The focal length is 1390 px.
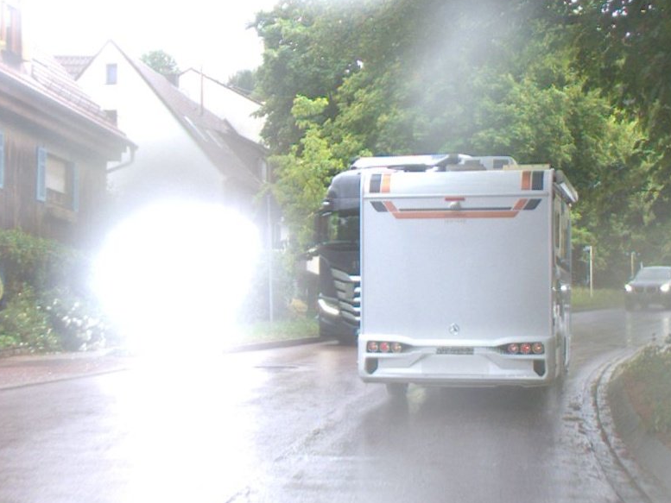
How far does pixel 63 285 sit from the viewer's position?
31698 mm

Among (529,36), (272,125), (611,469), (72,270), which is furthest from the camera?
(272,125)

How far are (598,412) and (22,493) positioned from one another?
7189 millimetres

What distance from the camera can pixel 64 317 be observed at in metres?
28.7

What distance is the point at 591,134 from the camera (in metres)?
48.8

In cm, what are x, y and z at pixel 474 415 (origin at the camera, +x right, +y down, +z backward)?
(152, 172, -1529)

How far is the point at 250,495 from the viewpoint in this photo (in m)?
9.67

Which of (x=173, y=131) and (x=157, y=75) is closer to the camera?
(x=173, y=131)

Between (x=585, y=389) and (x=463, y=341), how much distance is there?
334 cm

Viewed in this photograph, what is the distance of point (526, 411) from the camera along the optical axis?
15.3m

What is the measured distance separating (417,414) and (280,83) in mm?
34159

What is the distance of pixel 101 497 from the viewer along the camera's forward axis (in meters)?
9.50

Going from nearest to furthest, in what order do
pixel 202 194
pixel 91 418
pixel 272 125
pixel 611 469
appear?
pixel 611 469 < pixel 91 418 < pixel 202 194 < pixel 272 125

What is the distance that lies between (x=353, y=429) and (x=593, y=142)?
120 ft

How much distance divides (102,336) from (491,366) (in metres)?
15.6

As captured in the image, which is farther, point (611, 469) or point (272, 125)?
point (272, 125)

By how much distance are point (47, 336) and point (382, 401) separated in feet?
42.9

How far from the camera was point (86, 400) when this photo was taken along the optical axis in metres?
16.7

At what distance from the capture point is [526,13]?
15.4 metres

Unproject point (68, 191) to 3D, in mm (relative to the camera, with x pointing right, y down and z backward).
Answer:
(-6359, -1378, -33275)

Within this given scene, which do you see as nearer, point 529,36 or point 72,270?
point 529,36

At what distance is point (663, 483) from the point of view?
10.1 metres

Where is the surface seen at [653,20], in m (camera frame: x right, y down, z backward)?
(2.58, -1.79, -11.34)
